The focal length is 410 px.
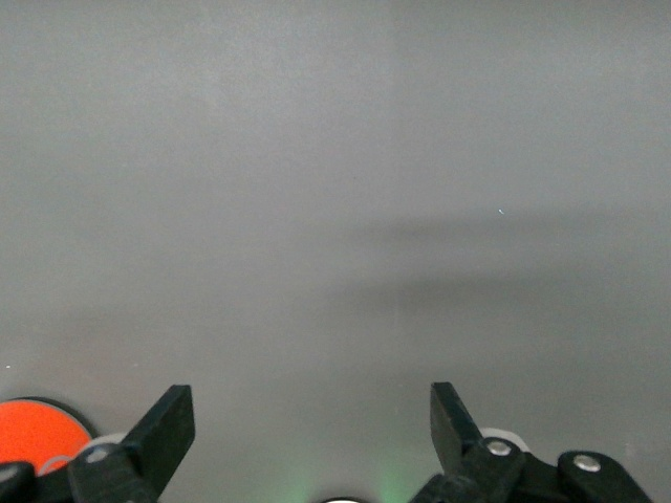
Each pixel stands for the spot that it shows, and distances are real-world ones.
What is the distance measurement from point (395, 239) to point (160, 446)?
43.0 cm

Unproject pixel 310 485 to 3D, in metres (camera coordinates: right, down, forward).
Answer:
(-0.044, 0.366, 0.642)

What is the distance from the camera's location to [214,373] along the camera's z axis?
582 mm

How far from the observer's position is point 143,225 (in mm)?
518

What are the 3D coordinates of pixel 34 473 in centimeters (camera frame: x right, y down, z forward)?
(-7.7, 5.5, 10.1)

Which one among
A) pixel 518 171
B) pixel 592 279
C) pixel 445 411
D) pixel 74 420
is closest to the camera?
pixel 445 411

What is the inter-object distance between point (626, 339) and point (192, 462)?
67.0 cm

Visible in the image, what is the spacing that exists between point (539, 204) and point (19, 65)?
642 mm

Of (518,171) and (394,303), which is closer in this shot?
(518,171)

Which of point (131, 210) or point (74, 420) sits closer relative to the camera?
point (131, 210)

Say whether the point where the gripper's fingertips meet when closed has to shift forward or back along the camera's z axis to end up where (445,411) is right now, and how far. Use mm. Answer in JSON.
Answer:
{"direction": "back", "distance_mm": 37}

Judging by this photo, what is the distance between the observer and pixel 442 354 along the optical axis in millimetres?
575

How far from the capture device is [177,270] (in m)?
0.536

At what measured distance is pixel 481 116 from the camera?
48.3 centimetres

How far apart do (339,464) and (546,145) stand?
54.4cm

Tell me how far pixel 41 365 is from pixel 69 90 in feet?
1.249

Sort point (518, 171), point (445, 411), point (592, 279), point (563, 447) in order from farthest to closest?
point (563, 447) → point (592, 279) → point (518, 171) → point (445, 411)

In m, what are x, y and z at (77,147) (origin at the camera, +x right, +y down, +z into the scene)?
(-0.318, -0.132, 0.489)

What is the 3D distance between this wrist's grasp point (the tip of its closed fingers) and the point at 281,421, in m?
0.486

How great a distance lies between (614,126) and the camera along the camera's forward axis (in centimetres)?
48.7

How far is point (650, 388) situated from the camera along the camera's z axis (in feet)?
1.948

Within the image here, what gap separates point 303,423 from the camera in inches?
23.94

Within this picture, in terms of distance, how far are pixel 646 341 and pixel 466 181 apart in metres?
0.357

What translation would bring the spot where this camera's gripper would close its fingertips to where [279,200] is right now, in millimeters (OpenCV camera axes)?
(-64, -132, 346)

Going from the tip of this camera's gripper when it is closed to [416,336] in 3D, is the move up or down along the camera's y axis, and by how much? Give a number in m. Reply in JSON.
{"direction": "down", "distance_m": 0.051}

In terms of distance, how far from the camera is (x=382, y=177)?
0.502 m
